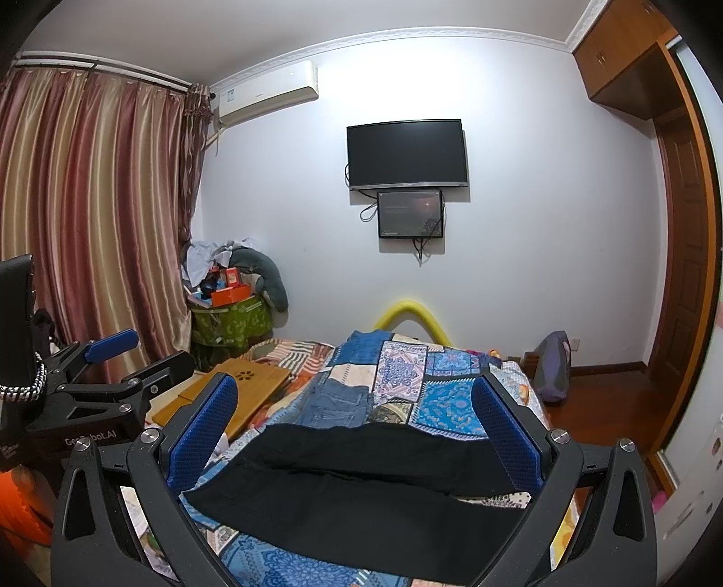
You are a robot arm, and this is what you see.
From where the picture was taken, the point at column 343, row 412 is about 29.8in away.
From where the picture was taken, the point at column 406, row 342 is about 41.6in away.
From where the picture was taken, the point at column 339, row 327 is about 77.7in away.
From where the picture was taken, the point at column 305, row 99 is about 63.1in away.
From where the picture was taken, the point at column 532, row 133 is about 49.8in away.
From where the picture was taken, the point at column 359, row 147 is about 61.3in away.
